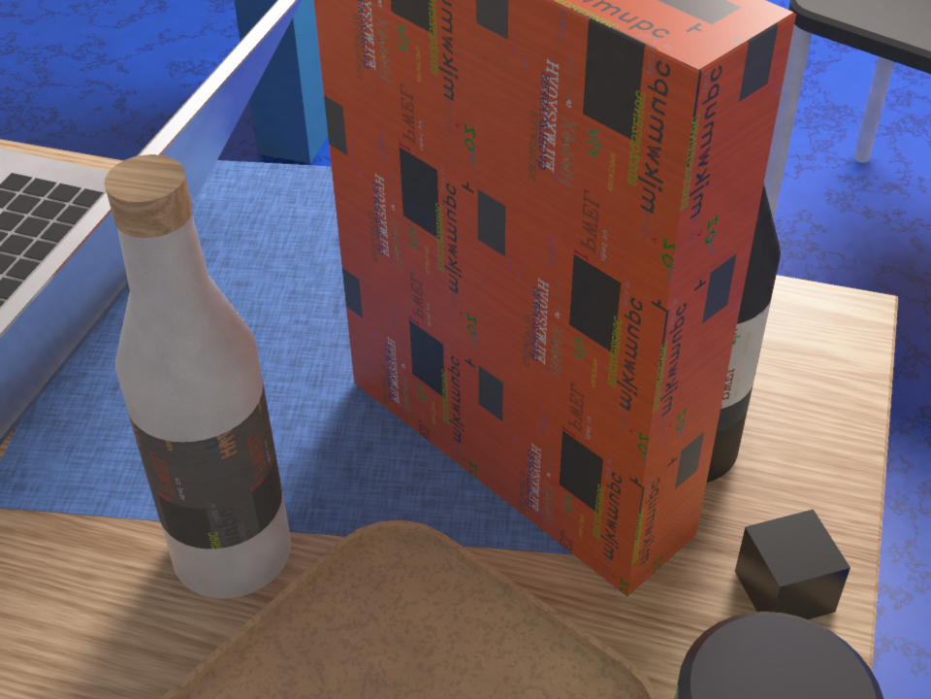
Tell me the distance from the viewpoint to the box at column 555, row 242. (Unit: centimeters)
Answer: ~50.5 centimetres
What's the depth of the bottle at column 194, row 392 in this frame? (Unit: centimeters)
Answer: ~51.2 centimetres
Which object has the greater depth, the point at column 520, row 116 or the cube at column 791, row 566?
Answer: the cube at column 791, row 566
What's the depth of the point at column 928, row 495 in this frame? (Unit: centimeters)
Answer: ~163.2 centimetres
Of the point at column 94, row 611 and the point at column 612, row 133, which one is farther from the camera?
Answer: the point at column 94, row 611
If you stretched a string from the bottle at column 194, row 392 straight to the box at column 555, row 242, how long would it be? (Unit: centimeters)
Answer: ~16.0 centimetres
